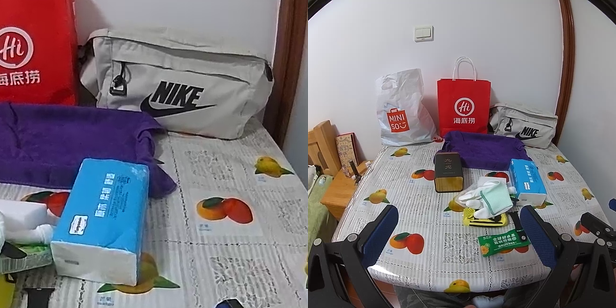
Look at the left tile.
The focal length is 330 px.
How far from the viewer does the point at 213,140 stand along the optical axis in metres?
0.645

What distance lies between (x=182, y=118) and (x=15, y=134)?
312mm

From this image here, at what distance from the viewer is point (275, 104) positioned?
0.825m

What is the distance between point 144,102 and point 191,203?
234 mm

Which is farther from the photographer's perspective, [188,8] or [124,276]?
[188,8]

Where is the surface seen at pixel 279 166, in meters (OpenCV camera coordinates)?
(0.235, 0.015, 0.589)

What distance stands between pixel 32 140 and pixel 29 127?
5.2 centimetres

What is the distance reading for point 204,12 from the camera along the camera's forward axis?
2.366ft

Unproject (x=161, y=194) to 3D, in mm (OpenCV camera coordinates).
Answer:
(11, 57, 475)

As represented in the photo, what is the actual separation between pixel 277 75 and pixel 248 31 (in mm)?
130

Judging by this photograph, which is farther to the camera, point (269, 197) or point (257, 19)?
point (257, 19)

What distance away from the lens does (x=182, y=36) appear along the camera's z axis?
2.078 feet

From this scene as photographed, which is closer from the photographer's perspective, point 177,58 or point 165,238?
point 165,238

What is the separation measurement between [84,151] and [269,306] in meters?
0.377

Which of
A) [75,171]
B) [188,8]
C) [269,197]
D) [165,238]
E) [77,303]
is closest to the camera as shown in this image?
[77,303]

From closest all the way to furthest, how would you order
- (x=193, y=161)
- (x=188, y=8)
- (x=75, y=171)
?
(x=75, y=171) → (x=193, y=161) → (x=188, y=8)

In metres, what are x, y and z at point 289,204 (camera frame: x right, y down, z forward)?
(0.219, 0.071, 0.493)

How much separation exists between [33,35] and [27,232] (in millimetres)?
407

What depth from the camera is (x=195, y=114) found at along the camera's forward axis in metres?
0.625

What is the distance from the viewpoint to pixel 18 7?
1.767 ft

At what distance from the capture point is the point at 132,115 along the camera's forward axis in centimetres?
62.3

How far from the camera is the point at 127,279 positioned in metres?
0.331

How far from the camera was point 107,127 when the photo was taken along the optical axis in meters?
0.621
